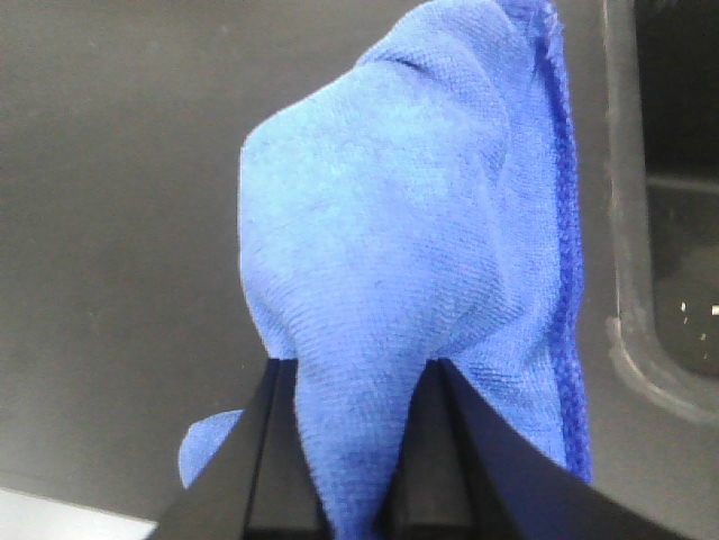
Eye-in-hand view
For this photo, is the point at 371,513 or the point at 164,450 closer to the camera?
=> point at 371,513
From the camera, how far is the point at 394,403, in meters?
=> 0.099
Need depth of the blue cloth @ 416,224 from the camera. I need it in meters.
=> 0.117
